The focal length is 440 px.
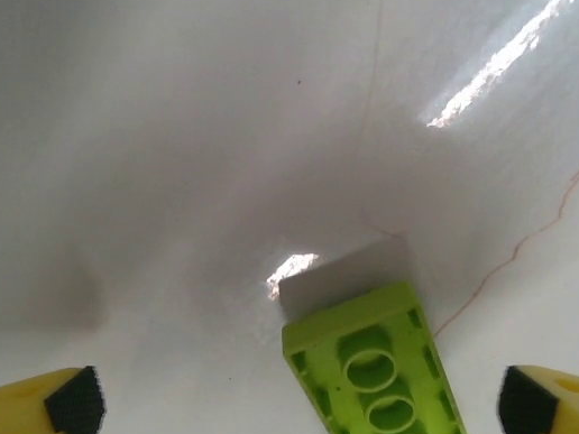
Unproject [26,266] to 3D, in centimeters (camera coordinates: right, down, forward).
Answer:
(-5.8, 1.1, 9.6)

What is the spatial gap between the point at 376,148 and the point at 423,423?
2.83 inches

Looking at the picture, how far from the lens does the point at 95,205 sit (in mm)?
91

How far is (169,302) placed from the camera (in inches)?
4.01

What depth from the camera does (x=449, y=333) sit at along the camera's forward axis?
110mm

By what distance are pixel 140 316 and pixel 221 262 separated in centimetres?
2.4

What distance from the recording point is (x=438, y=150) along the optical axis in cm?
9.0

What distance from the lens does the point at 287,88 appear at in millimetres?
83

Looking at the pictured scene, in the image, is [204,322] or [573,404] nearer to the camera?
[573,404]

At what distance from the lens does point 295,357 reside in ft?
0.318

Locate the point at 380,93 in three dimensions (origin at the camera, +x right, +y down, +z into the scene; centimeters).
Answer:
(1.8, -2.4, 8.5)

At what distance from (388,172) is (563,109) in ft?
0.121

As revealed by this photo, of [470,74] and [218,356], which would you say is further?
[218,356]

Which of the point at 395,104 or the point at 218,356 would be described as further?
the point at 218,356

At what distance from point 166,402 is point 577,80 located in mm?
120

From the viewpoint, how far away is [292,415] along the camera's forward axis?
0.119m

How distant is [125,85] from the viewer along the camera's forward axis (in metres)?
0.082

